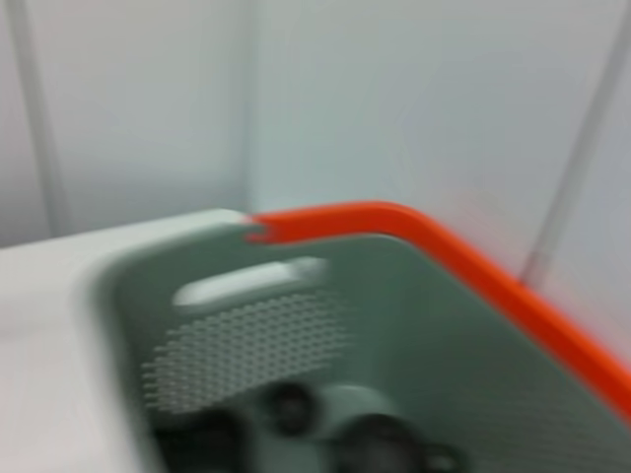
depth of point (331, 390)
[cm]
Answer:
55.5
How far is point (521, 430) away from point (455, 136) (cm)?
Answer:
23.4
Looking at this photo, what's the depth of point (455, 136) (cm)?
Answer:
49.7
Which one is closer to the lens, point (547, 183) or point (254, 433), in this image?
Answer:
point (547, 183)
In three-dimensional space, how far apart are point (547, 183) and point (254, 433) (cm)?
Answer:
30.7
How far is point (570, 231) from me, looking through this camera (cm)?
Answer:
42.1
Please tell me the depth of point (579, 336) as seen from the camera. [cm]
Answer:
38.7
